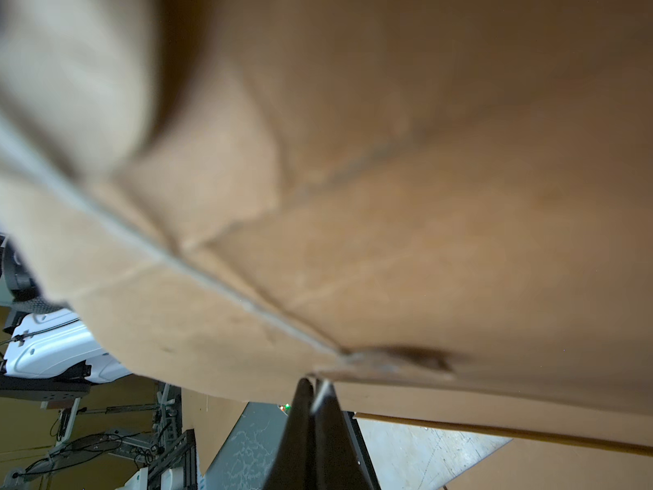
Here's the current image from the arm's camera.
<question>Depth reading at pixel <69, 379>?</question>
<answer>Seen from the camera, pixel <69, 379> lies at a depth of 316 millimetres.</answer>
<question>Compute the norm of the vector from pixel <69, 379> to pixel <467, 463>.</question>
<answer>The direct distance between pixel <69, 379> and pixel <467, 463> works out to 463 millimetres.</answer>
<question>How far back from the lens is pixel <205, 431>?</question>
<answer>In camera coordinates, pixel <205, 431> has a depth of 675 millimetres.</answer>
<question>distance camera pixel <329, 454></question>
<answer>Along the camera's viewing axis, pixel <329, 454> is 64 millimetres out.</answer>
<question>How long would a straight line from pixel <191, 471> to pixel <299, 442> be?</question>
<answer>The segment joining pixel <191, 471> and pixel <299, 442> has a length of 835 millimetres.</answer>
<question>depth of pixel <467, 463></question>
<answer>The camera depth at pixel <467, 463> is 310 millimetres.</answer>
<question>Which of pixel <70, 381> and pixel <299, 442> is at the greater distance from the camera?</question>
<answer>Depth comparison of pixel <70, 381> and pixel <299, 442>: the farther is pixel <70, 381>.</answer>
